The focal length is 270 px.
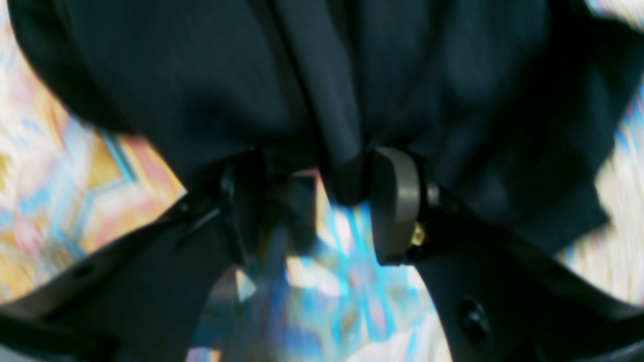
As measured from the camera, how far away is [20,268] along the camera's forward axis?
4.51 inches

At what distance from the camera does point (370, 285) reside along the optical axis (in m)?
0.136

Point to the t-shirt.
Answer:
(342, 101)

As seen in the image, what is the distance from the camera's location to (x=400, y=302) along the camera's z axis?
0.456 feet

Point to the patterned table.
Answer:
(75, 175)
